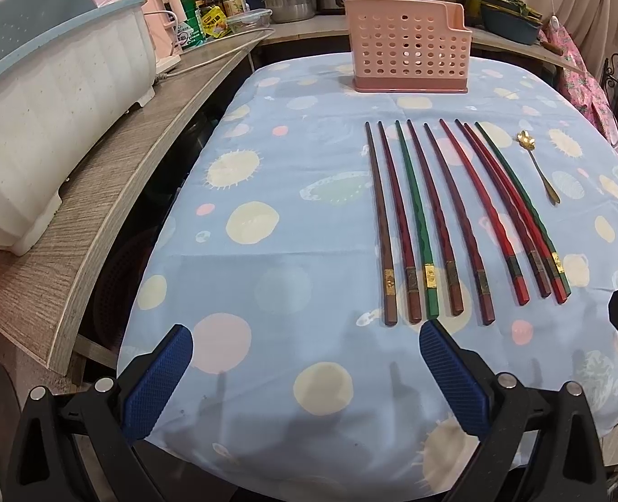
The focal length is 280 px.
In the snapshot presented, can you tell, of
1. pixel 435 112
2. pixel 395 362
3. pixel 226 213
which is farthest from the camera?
pixel 435 112

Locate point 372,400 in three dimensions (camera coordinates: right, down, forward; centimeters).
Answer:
(3.8, 8.8, 14.5)

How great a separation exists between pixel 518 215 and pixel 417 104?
0.212 meters

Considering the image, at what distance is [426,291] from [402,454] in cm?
10.9

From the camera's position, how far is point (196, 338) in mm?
184

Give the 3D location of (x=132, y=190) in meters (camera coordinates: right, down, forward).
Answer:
(-0.157, -0.053, 0.208)

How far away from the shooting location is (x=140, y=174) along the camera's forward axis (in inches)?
8.55

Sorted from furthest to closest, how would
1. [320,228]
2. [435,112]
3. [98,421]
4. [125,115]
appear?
[125,115] > [435,112] > [320,228] > [98,421]

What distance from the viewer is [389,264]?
195 mm

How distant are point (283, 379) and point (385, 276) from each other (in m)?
0.097

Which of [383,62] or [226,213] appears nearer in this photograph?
[226,213]

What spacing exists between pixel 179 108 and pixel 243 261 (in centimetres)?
22.1

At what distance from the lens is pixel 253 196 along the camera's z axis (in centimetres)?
26.0

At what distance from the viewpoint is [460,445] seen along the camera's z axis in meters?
0.116

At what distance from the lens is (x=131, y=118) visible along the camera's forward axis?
1.018 ft

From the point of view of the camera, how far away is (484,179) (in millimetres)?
229

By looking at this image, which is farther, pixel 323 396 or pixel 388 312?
pixel 388 312

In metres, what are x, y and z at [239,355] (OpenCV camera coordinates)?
(-0.046, 0.070, 0.173)

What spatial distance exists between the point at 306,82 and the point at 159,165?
1.204 ft

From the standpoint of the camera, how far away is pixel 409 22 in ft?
0.852

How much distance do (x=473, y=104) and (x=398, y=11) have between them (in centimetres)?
16.9

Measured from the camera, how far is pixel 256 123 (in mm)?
345
